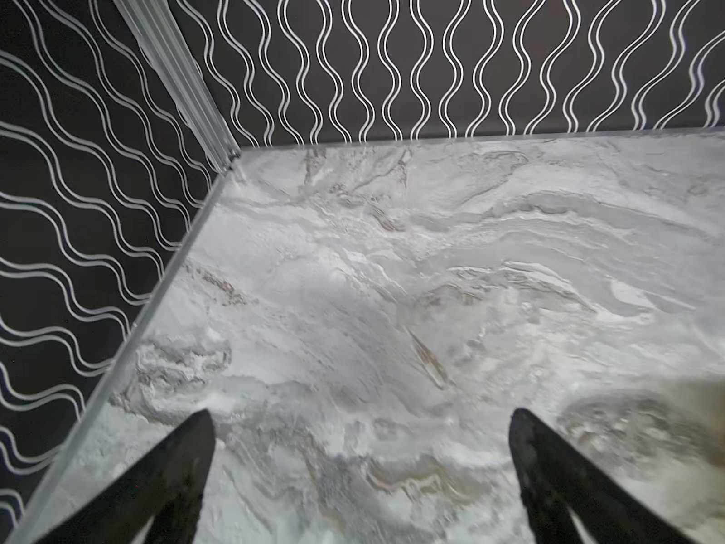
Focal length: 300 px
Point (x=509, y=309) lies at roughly 28 cm from the camera.
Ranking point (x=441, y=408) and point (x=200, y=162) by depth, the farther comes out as point (x=200, y=162).
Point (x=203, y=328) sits 32 cm from the camera.
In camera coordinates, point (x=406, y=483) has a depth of 22 cm.
